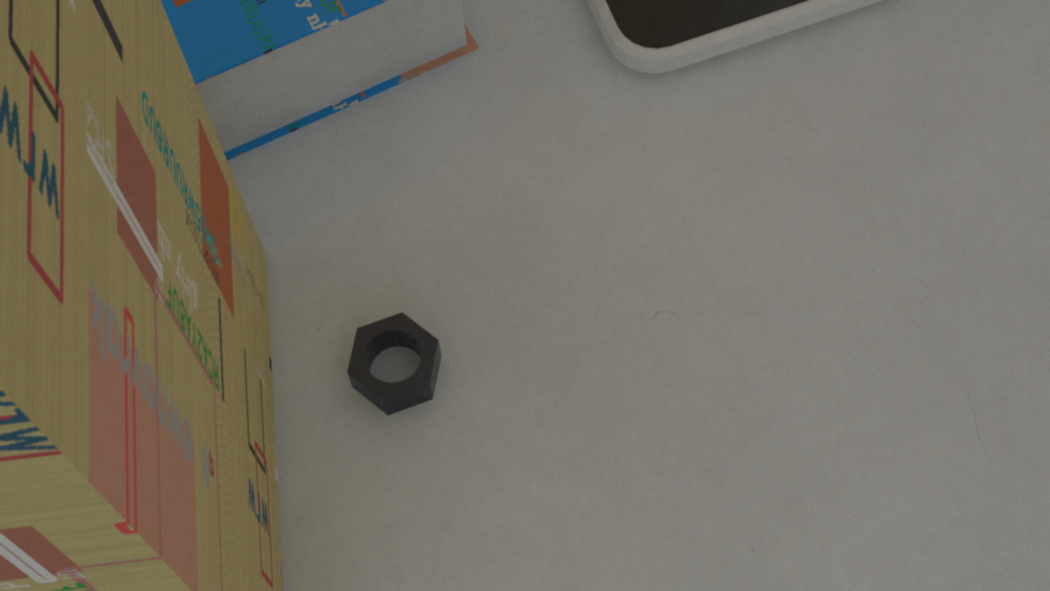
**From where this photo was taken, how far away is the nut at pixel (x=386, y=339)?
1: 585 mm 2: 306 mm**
2: 306 mm

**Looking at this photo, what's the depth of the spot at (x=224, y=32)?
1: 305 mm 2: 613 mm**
1: 305 mm

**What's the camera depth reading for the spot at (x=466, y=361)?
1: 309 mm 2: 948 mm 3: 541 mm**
1: 309 mm

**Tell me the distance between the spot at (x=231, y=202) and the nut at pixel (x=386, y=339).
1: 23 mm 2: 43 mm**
2: 43 mm

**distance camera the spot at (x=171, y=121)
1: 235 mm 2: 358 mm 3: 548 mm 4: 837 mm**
1: 235 mm

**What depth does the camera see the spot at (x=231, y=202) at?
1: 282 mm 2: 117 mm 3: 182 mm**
1: 282 mm

